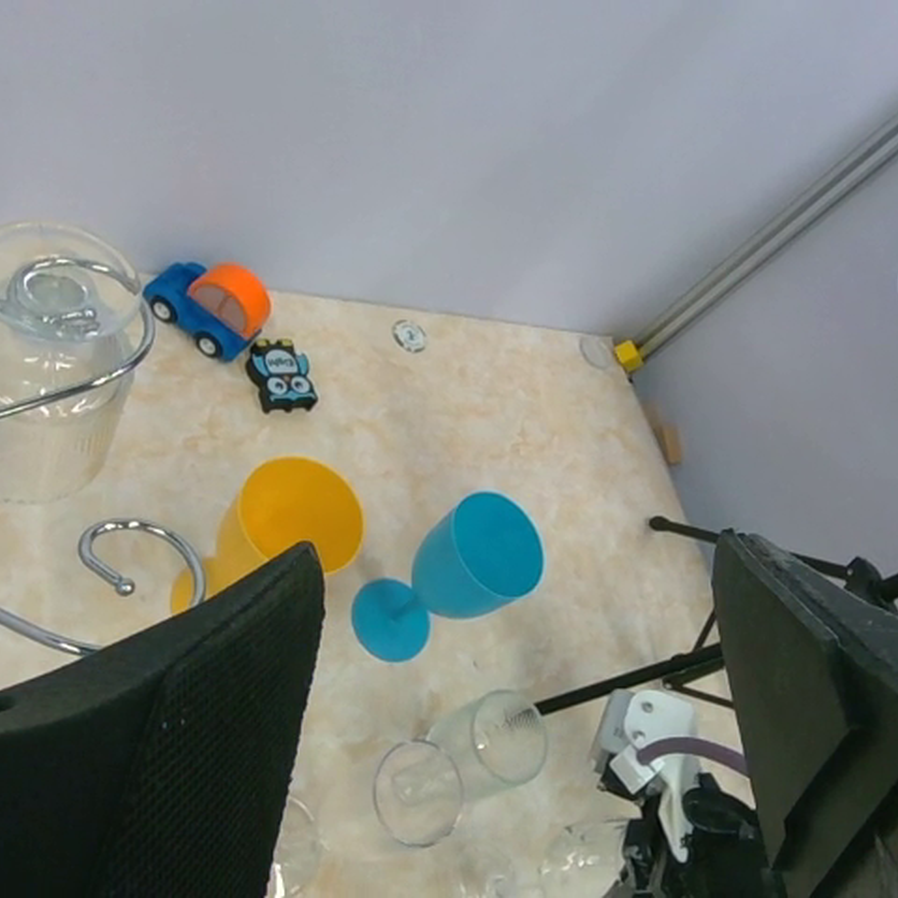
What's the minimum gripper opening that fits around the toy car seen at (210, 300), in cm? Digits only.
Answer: 10.0
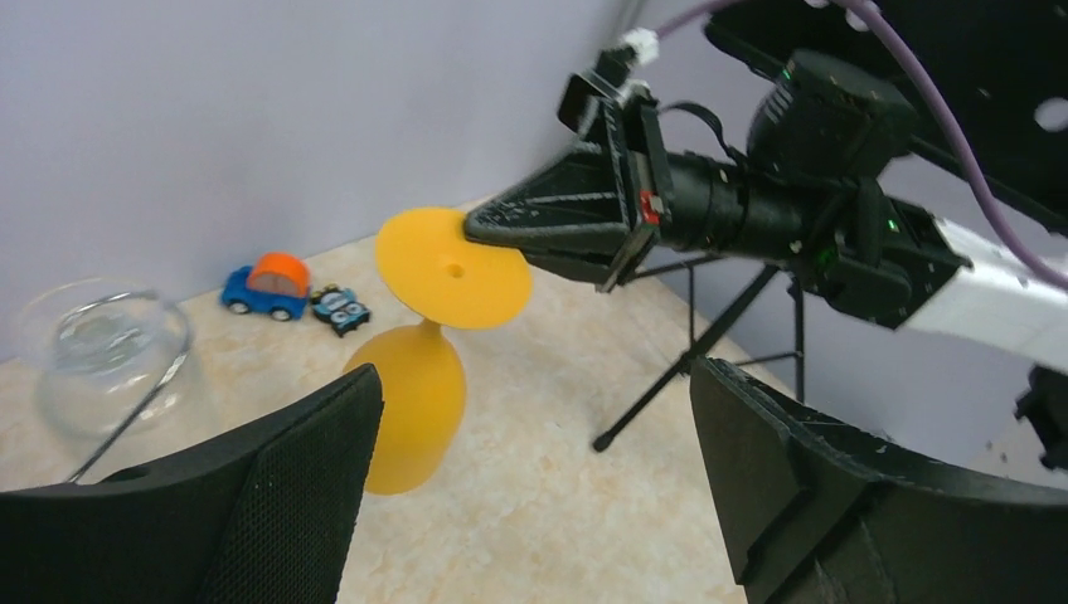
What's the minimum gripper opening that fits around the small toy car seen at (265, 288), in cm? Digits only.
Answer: 10.2
